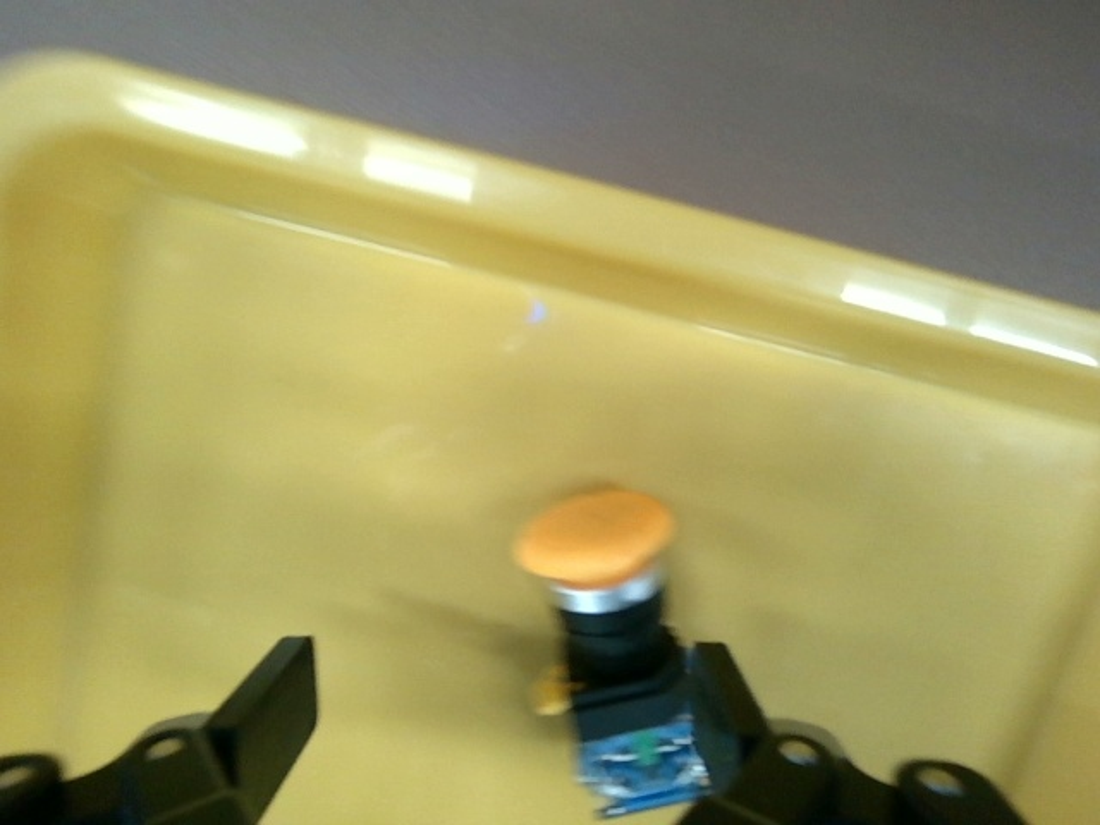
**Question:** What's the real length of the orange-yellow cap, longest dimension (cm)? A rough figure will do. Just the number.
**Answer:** 4

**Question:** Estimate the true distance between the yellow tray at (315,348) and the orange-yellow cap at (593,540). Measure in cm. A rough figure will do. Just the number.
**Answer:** 9

